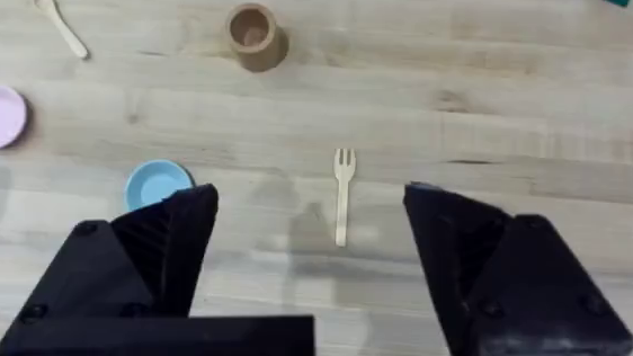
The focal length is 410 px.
> Based on this photo, what's the distance between the light blue plate at (x=157, y=183) and the tan wooden cup at (x=251, y=35)? Report lengths in centimetres. Leave out the unit.
20.7
> how far away is the tan wooden cup at (x=251, y=35) from the camera in this shot
Report lengths in centimetres. Leave out the unit.
48.0
> Distance of the spot at (x=169, y=81) from the lens? Report lengths in centimetres. Leave out the unit.
49.9
> Given 80cm, is the wooden fork at (x=341, y=194) nearer the camera than that?
Yes
> Checking: how far is the small wooden spoon at (x=61, y=23) from my camera right now? Report lengths in centimetres. Leave out the unit.
50.6
> How far is the light blue plate at (x=157, y=183) from me, looking through this camera? Report lengths in centimetres. Leave out the unit.
48.2
> What is the true 3D distance from the spot at (x=151, y=6) to the small wooden spoon at (x=61, y=23)? Report lengths in centimetres. Leave out the unit.
11.5
